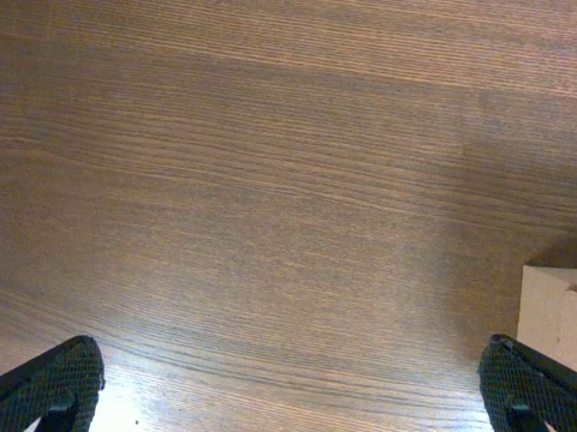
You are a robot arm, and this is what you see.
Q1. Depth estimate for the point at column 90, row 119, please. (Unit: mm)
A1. 348 mm

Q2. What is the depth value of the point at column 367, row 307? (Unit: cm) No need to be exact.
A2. 32 cm

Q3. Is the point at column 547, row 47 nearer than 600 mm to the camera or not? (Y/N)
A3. Y

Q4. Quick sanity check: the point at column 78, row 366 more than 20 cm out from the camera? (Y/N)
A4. N

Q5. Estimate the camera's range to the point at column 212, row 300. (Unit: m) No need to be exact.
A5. 0.34 m

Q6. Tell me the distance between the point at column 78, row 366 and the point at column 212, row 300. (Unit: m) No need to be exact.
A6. 0.25 m

